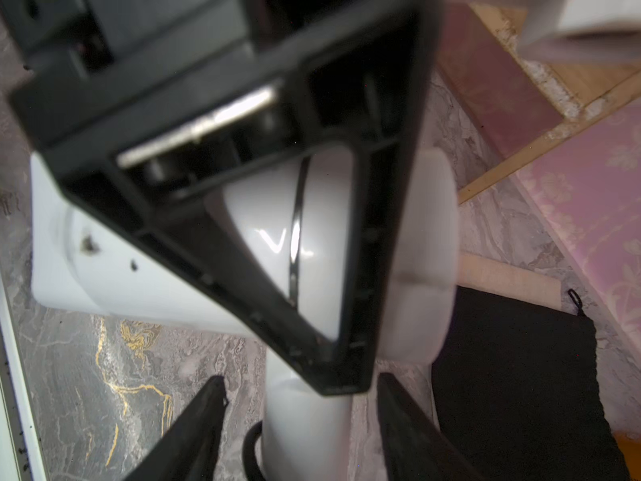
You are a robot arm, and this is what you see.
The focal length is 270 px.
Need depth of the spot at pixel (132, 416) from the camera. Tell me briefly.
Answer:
10.1 inches or so.
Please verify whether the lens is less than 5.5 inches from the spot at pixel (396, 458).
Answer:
yes
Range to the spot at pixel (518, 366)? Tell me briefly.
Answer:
Close to 14.6 inches.
